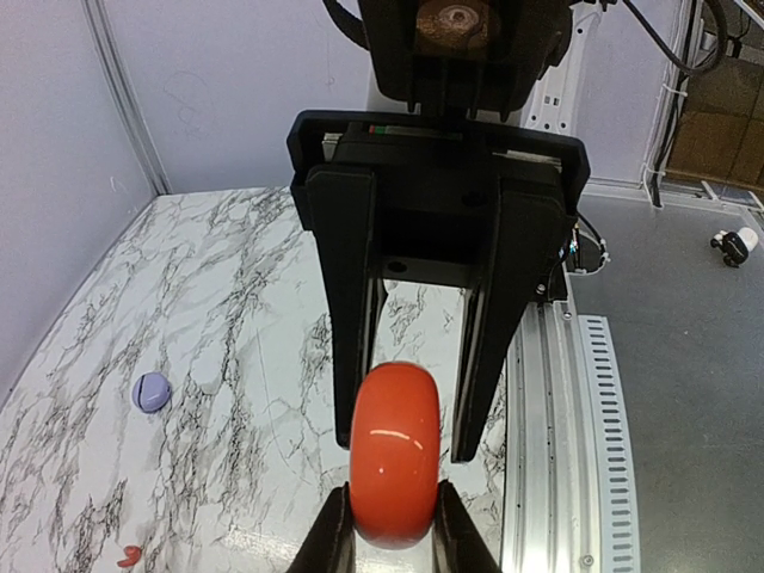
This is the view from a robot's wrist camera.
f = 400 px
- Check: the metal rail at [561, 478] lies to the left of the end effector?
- no
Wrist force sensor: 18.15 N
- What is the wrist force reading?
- The wrist force sensor reads 18.15 N.
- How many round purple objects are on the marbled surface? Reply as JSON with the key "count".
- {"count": 1}
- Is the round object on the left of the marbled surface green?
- No, it's purple.
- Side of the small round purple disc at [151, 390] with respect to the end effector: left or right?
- left
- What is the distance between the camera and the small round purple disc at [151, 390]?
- 400 mm
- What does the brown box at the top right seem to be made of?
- Cardboard, it seems.
